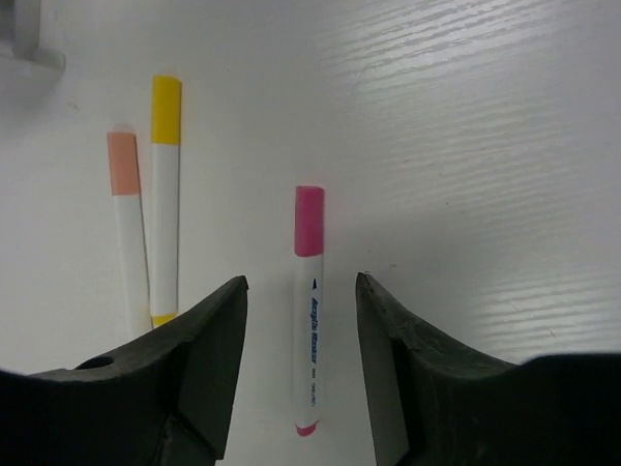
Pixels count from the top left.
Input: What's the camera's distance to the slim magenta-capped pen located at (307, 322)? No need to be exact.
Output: roughly 19cm
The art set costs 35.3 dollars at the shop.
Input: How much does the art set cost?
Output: 35.3 dollars
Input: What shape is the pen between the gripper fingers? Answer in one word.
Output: Cylindrical
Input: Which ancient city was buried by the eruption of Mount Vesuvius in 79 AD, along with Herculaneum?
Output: Pompeii
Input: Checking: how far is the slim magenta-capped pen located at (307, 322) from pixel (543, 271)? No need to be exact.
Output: roughly 10cm
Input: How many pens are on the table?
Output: There are three pens.
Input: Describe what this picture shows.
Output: Black gripper fingers are held over a pale surface where white pens with pink, yellow and orange caps are lying.
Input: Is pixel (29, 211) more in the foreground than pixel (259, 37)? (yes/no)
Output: no
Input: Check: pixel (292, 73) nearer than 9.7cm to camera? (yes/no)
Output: no
